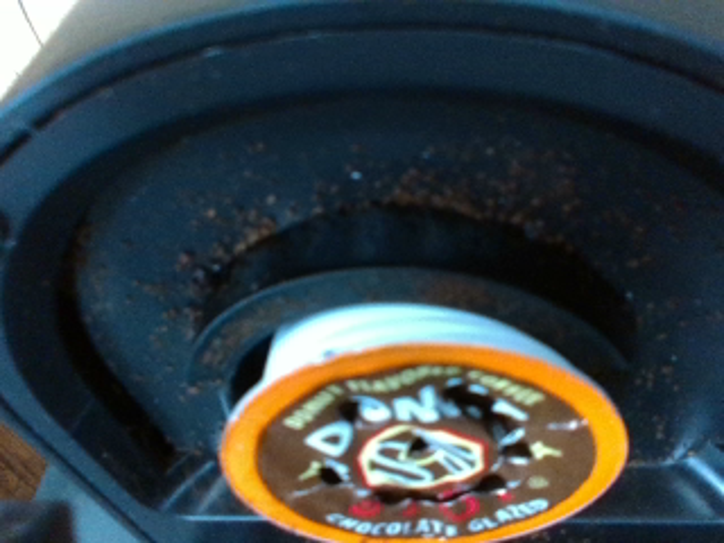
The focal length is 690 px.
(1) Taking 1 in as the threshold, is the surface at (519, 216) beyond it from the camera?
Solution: yes
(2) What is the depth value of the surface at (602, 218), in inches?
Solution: 2.9
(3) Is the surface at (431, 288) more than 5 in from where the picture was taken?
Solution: no
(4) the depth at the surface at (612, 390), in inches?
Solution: 3.3
